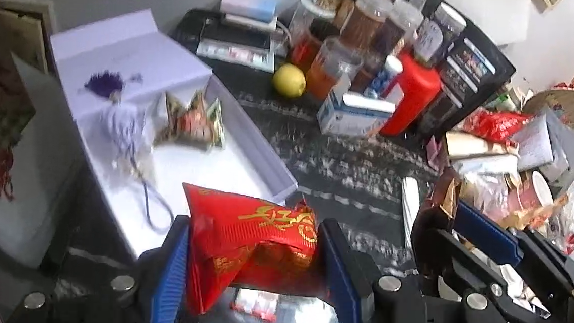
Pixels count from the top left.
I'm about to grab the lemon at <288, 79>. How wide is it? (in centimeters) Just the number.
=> 6.3
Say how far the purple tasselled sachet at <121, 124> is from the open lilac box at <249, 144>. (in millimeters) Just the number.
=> 184
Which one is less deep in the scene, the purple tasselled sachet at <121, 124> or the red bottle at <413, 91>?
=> purple tasselled sachet
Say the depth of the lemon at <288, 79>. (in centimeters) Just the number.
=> 52.8
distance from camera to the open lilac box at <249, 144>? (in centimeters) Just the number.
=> 44.6
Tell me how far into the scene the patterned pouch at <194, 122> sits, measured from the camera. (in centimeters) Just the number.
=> 39.8
